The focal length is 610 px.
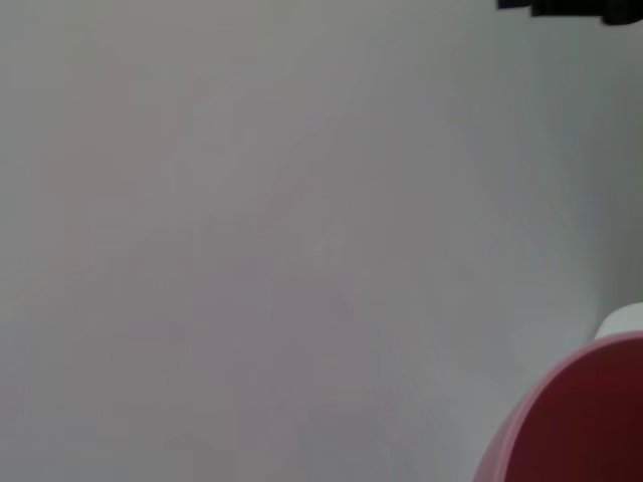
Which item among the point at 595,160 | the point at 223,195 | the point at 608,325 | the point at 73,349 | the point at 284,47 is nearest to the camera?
the point at 73,349

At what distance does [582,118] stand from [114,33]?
0.57 m

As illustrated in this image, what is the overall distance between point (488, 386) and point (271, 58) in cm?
31.8

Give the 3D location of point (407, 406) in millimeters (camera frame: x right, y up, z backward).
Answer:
(69, -121, -455)

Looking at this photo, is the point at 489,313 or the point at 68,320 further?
the point at 489,313

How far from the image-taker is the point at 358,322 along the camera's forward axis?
1.463 feet

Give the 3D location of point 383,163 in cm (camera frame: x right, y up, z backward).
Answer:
(5.6, 6.6, -50.3)

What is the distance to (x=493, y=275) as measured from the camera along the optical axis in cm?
55.7

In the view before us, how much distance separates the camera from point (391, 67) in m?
0.54

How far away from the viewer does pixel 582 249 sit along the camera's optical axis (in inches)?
26.00

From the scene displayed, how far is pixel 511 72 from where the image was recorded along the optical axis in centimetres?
66.6

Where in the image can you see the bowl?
[584,423]

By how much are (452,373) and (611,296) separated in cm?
27.7

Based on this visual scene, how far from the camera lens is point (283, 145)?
444mm

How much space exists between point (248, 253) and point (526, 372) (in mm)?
297

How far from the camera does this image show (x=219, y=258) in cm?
38.8

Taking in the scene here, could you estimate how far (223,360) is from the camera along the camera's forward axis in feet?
1.22

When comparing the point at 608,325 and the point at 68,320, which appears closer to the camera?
the point at 68,320
